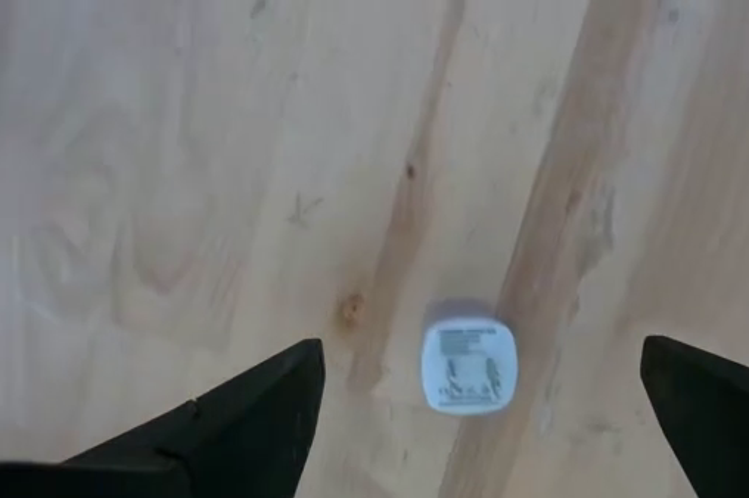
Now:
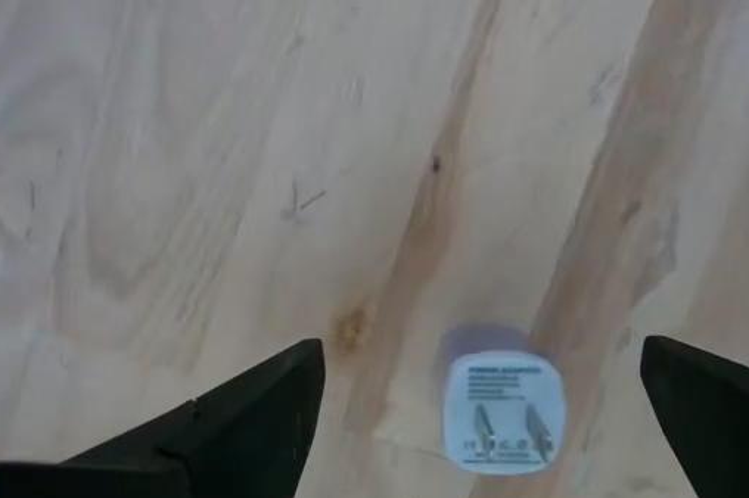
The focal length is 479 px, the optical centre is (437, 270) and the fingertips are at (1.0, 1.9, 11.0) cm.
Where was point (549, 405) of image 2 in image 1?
[503, 357]
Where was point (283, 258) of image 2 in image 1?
[292, 254]
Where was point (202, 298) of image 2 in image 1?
[228, 290]
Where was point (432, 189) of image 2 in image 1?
[409, 192]
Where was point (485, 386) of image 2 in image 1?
[454, 344]
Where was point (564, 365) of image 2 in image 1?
[522, 328]
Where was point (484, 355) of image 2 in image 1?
[452, 321]
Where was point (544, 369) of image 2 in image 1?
[499, 329]
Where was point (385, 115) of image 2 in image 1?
[366, 134]
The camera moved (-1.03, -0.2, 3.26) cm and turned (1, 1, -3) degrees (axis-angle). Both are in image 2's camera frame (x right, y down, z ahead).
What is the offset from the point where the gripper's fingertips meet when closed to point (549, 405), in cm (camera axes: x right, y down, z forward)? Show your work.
Match in image 1: (503, 357)
Lens distortion: small
Without the rotation = (503, 357) rotated by (-1, -1, 3) degrees = (490, 369)
Disparity in x = 490 − 549 = -59 px
Pixels from centre = 490 − 437 = 53 px
Depth = (focal length × move right − pixels from centre × move ahead) ÷ disparity = (479 × (-1.03) − 53 × 3.26) ÷ (-59) = (-493.37 − 172.78) ÷ (-59) = -666.15 ÷ (-59) = 11.3 cm
Right of the camera = (x − centre x) × depth ÷ focal length = (549 − 437) × 11.3 ÷ 479 = 2.6 cm
Down from the camera = (y − centre y) × depth ÷ focal length = (405 − 270) × 11.3 ÷ 479 = 3.2 cm
Offset = (right, down, depth) − fingertips = (2.6, 3.2, 11.3) − (1.0, 1.9, 11.0) = (1.6, 1.3, 0.3) cm
If I closed now, would that point be between the fingertips? maybe
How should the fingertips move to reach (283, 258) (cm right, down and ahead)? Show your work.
Match in image 1: (292, 254)
Lens distortion: small
Without the rotation = (292, 254) rotated by (-1, -1, 3) degrees = (284, 254)
Disparity in y = 254 − 258 = -4 px, too small to triangulate
Estimated depth ≈ 14.1 cm
Right of the camera = (x − centre x) × depth ÷ focal length = (283 − 437) × 14.1 ÷ 479 = -4.5 cm
Down from the camera = (y − centre y) × depth ÷ focal length = (258 − 270) × 14.1 ÷ 479 = -0.4 cm
Offset = (right, down, depth) − fingertips = (-4.5, -0.4, 14.1) − (1.0, 1.9, 11.0) = (-5.5, -2.3, 3.1) cm
If I closed now, would that point be between the fingertips? no
